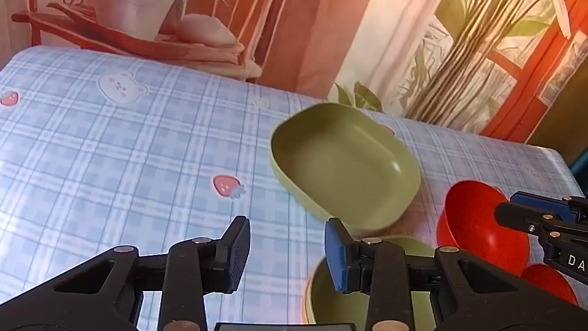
If this image were displayed normally, would the red bowl at column 467, row 223 show up on the right or left half?
right
To move the red bowl at column 467, row 223 toward the middle of the image, do I slide it right or left?
left
